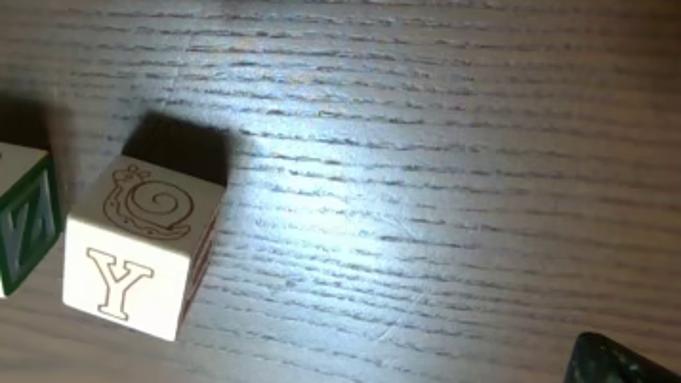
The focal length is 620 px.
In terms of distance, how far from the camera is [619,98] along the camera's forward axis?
5.30 inches

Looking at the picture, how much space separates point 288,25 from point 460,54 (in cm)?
3.7

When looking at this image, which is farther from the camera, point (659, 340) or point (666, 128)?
point (659, 340)

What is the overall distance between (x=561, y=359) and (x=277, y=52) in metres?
0.109

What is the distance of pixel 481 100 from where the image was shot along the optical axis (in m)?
0.138

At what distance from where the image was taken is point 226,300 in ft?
0.585

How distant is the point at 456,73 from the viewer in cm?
13.6

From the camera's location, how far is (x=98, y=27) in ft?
0.453

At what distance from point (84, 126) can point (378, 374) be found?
0.109 m

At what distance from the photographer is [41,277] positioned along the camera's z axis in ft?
0.603

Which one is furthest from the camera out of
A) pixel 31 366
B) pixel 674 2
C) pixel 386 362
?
pixel 31 366

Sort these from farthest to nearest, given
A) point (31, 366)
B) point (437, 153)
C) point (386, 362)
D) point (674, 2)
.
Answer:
point (31, 366) > point (386, 362) > point (437, 153) > point (674, 2)

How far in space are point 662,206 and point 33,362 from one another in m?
0.196

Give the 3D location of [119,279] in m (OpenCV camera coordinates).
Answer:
(-0.051, 0.021, 0.139)

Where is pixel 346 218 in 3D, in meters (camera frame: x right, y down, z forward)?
(0.001, 0.007, 0.158)

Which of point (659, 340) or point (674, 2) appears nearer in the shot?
point (674, 2)

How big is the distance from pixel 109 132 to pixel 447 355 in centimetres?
10.9

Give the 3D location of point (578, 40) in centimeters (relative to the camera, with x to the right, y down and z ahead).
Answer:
(4.6, -3.0, 12.9)

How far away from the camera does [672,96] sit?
0.437 ft

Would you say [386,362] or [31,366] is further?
[31,366]

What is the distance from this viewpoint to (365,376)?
187 mm

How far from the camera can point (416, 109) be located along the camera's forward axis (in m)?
0.141

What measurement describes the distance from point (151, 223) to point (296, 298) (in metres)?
0.053
